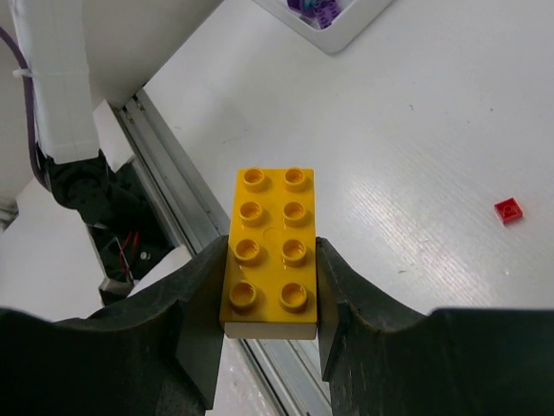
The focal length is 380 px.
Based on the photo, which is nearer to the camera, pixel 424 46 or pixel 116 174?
pixel 424 46

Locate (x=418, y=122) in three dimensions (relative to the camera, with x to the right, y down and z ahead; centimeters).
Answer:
(14.7, -8.9, 38.3)

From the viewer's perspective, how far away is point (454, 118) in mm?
366

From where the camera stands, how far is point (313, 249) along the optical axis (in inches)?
5.14

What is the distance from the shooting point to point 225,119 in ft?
1.750

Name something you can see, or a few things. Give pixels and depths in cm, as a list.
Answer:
- yellow eight-stud brick [271,229]: 13.6 cm
- tiny red lego [508,210]: 30.8 cm

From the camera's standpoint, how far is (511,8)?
14.74 inches

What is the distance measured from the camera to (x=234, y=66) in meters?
0.566

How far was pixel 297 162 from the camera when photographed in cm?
44.3

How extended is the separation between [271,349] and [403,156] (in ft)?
0.789

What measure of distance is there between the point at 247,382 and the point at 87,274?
32.3cm

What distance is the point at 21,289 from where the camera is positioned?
63.4 cm

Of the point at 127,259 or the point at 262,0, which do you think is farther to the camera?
the point at 262,0

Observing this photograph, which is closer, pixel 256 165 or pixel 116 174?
pixel 256 165

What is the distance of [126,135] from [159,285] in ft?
1.972

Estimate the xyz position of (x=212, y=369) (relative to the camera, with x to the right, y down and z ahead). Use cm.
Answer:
(-1.9, 4.7, 11.0)

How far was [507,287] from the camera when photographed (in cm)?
29.5

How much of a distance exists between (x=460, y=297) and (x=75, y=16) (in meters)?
0.435
